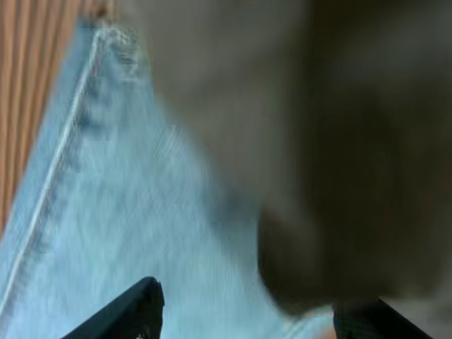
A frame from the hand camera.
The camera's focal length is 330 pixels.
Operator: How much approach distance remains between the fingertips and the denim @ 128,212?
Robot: Counting only the direction the gripper points, the denim @ 128,212 is ahead of the jaw tips by 4.6 centimetres.
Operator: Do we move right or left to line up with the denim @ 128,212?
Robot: With respect to the fingers, the denim @ 128,212 is located on the left.
